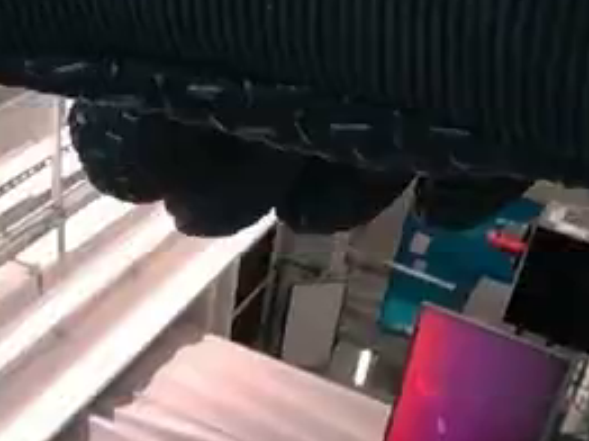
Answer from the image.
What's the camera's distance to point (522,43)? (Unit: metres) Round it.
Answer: The camera is 0.07 m from point (522,43).
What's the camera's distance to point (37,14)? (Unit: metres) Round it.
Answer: The camera is 0.08 m from point (37,14).
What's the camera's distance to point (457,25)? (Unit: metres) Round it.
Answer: The camera is 0.07 m from point (457,25).
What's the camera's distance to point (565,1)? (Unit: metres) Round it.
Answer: The camera is 0.07 m from point (565,1).
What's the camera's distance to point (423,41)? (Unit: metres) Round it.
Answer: The camera is 0.07 m from point (423,41).
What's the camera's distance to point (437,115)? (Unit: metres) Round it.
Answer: The camera is 0.07 m from point (437,115).
